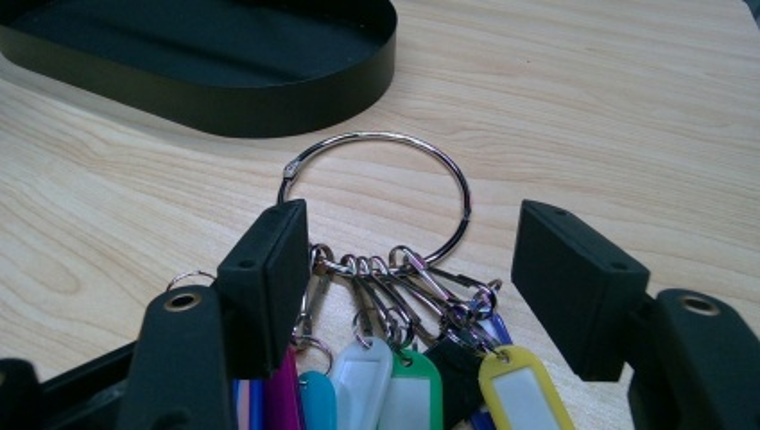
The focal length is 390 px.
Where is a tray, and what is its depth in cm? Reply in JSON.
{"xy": [250, 68], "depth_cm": 24.8}
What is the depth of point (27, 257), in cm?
15.1
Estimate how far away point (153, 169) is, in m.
0.19
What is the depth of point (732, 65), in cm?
26.9
